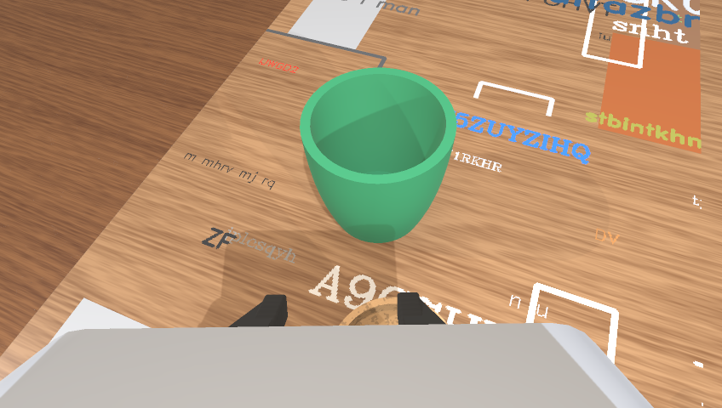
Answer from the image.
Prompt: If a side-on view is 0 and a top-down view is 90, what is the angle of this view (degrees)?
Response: 57°.

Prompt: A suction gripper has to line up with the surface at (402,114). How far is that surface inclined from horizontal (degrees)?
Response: 86°.

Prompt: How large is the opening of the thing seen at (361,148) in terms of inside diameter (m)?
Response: 0.063 m.

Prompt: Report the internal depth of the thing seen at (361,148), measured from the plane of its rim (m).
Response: 0.070 m.

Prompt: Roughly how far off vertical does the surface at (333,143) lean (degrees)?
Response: 7°.

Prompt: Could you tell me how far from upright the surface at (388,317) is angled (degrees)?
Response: 90°.

